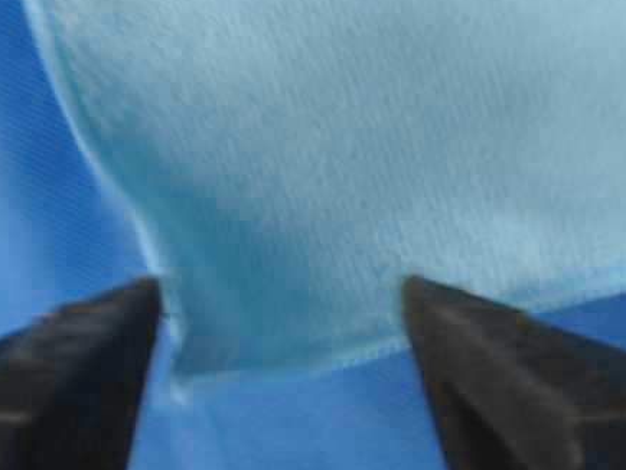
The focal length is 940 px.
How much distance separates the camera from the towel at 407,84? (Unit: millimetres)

approximately 200 mm

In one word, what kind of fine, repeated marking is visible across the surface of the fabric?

Ribbed

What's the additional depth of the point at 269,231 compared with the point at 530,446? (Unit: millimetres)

approximately 106 mm

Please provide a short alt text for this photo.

A piece of cloth lies on a flat surface between the two fingers of a gripper.

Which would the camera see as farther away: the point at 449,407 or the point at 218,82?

the point at 218,82

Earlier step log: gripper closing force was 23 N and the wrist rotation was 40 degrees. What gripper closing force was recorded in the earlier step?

The recorded gripper closing force was 23 N.

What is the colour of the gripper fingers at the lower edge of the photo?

Dark grey or black

